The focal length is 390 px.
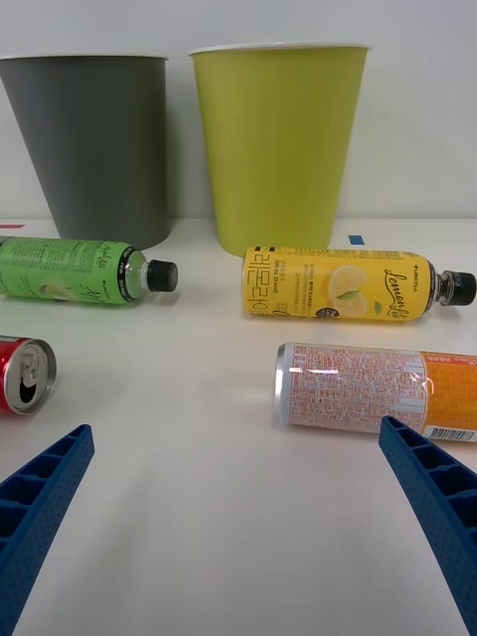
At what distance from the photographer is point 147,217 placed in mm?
531

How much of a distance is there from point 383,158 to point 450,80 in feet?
0.414

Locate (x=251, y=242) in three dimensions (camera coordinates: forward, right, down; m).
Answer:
(0.496, 0.019, -0.096)

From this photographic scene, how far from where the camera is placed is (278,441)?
0.819ft

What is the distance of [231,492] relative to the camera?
8.66 inches

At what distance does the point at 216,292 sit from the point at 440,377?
257mm

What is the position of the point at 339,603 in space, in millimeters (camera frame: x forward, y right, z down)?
(171, 45, 127)

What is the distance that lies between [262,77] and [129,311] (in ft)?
0.877

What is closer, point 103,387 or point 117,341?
point 103,387

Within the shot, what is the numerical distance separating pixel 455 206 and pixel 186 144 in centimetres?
44.6

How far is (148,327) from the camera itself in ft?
1.218

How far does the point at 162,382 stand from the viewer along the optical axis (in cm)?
30.3

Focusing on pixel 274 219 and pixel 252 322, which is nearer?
pixel 252 322

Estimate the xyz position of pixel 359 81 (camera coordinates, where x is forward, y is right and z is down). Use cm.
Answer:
(42.5, 13.4, -26.1)

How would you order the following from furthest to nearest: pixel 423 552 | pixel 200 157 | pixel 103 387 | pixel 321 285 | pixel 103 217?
pixel 200 157 > pixel 103 217 > pixel 321 285 > pixel 103 387 > pixel 423 552

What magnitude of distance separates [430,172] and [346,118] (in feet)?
0.829

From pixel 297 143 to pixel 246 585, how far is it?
398 mm

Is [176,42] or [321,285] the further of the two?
[176,42]

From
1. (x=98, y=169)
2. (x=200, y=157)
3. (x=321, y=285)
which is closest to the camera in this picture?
(x=321, y=285)

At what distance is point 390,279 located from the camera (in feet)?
1.092

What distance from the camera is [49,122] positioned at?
431 mm

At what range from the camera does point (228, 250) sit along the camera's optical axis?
529mm

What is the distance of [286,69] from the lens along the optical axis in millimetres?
373
